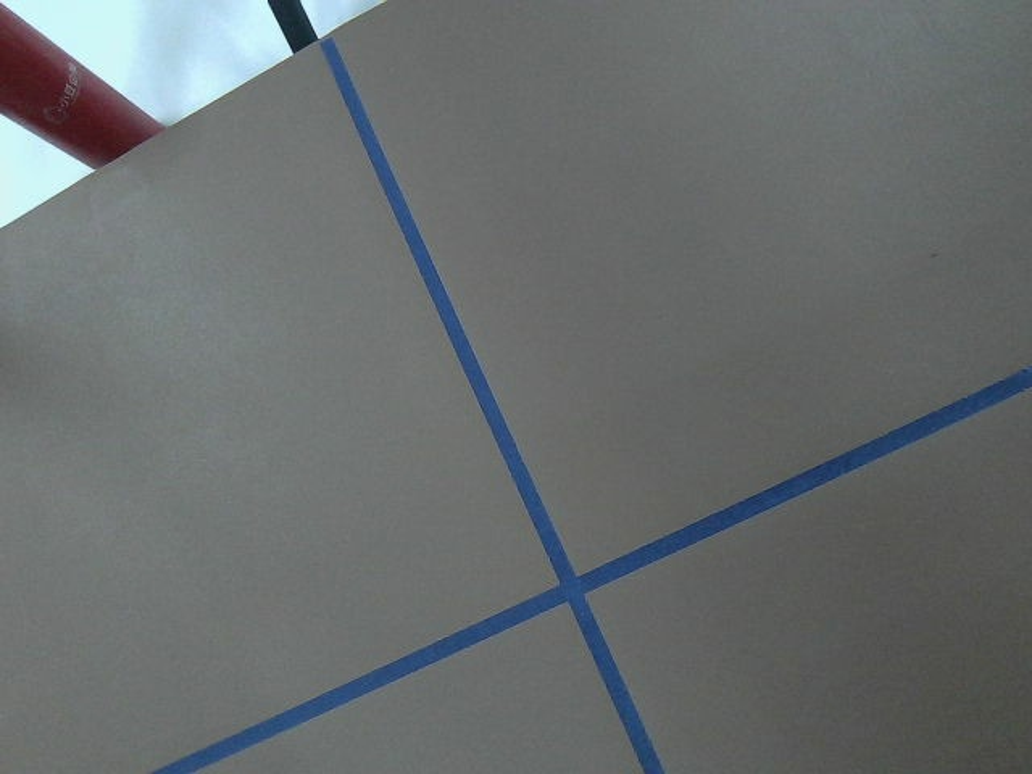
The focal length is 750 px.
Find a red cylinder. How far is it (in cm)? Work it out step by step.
Position in the image: (71, 105)
Endpoints: (32, 131), (83, 64)
Apparent span = √((83 − 32)² + (131 − 64)²) = 84 px
Actual span ≈ 6.2 cm
Distance from the camera = focal length × actual span / apparent span = 750 × 6.2 / 84 = 55.4 cm
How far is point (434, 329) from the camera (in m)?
0.461
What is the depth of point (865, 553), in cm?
39.4
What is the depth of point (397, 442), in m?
0.454
